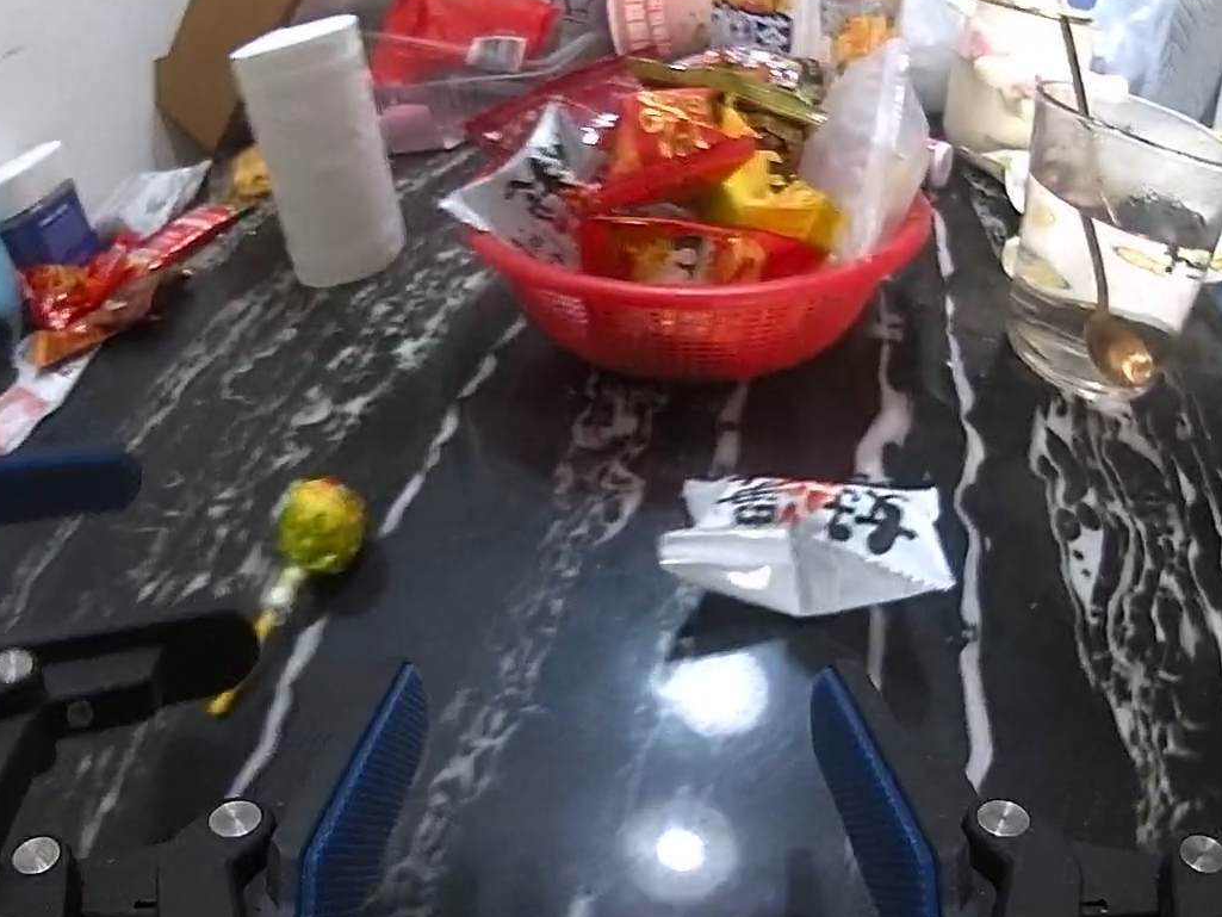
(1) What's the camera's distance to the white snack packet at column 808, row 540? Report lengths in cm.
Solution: Its depth is about 17.9 cm.
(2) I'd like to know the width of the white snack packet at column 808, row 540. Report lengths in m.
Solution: About 0.036 m.
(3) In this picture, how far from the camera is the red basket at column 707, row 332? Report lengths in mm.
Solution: Roughly 223 mm.
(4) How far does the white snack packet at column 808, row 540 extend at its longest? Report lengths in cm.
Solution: I'd guess 7.1 cm.
